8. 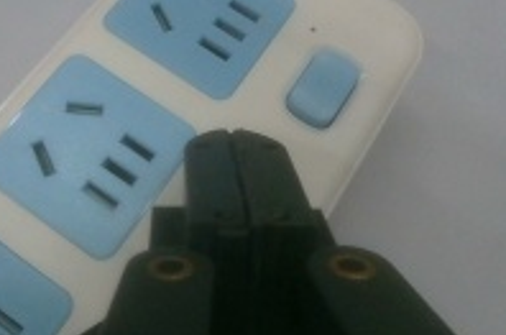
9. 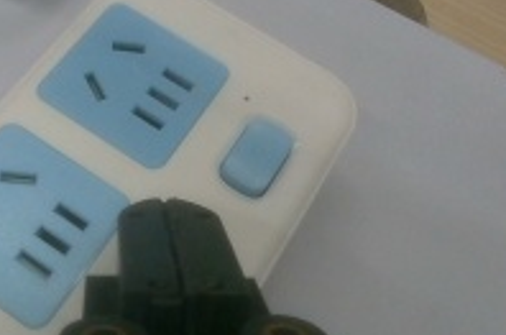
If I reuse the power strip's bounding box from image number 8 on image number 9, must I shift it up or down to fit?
Down
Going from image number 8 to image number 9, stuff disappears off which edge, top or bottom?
Bottom
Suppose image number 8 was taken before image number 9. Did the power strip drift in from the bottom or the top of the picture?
The top
